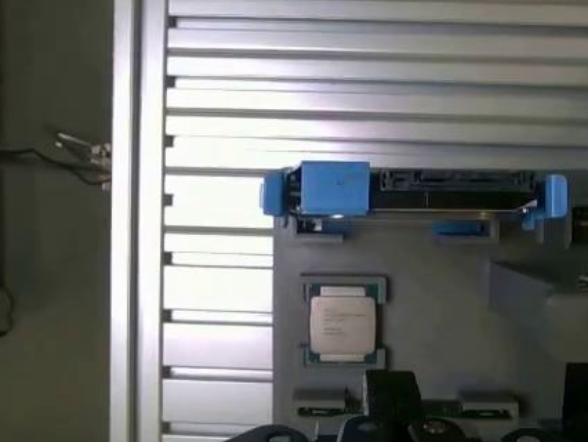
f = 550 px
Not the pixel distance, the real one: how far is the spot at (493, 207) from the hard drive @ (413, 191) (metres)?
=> 0.032m
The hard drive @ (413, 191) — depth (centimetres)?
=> 21.0cm
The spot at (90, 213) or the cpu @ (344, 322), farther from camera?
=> the spot at (90, 213)
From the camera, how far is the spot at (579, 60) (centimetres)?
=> 34.7cm
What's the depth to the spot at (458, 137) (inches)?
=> 14.1in
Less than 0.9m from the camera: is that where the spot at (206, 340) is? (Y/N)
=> Y
